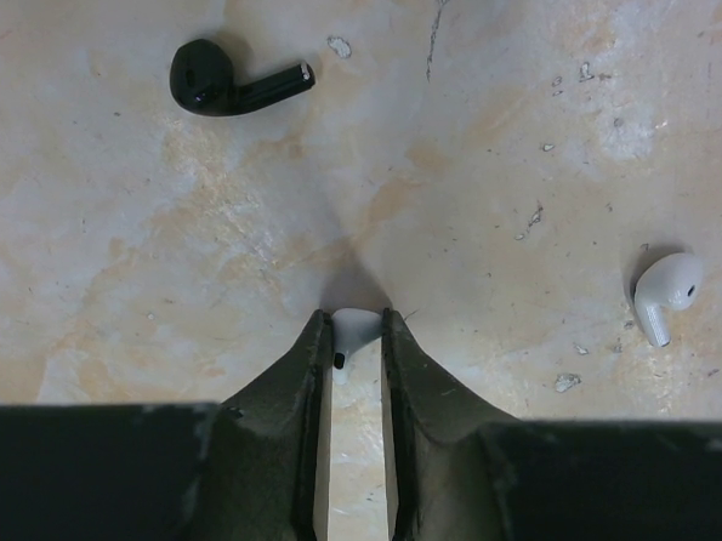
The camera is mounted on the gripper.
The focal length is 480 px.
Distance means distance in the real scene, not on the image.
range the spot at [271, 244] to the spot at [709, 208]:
12.1 centimetres
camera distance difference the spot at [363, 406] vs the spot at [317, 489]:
9.3 centimetres
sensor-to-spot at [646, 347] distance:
15.4 centimetres
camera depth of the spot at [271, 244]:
13.8 centimetres
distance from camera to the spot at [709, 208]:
12.7 centimetres
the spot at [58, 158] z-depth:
12.6 centimetres
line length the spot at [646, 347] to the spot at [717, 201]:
5.2 centimetres
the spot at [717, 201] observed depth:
12.6 centimetres
